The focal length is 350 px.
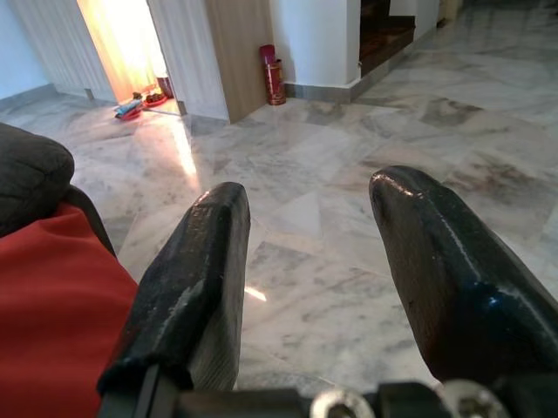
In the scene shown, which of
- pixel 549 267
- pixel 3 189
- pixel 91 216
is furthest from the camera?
pixel 549 267

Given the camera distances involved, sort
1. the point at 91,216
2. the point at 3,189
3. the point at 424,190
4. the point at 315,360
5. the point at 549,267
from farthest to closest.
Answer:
1. the point at 549,267
2. the point at 315,360
3. the point at 91,216
4. the point at 3,189
5. the point at 424,190

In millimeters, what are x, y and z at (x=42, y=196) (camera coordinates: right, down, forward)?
(-288, -12, 426)

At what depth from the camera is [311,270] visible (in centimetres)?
96.1

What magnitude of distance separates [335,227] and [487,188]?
0.544 metres

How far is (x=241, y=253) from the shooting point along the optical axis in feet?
0.269

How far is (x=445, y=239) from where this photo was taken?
63mm

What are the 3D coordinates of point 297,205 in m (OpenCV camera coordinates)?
(0.066, -0.001, 1.210)

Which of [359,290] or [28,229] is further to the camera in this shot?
[359,290]

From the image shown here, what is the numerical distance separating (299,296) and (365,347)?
0.203m

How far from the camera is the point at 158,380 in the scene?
5.5 centimetres

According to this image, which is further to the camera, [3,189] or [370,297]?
[370,297]

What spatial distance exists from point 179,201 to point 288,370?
2.586 feet

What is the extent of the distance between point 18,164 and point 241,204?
440 millimetres

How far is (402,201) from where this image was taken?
0.080m

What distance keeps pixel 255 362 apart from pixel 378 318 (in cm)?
30.2

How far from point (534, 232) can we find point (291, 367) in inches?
30.40

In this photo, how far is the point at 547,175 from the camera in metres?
1.186

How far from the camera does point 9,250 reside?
0.374 m

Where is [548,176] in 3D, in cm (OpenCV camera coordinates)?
(91.5, -10.2, 118.1)

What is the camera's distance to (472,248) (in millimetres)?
60

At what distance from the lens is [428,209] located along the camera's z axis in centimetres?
6.9

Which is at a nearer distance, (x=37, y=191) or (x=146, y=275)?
(x=146, y=275)
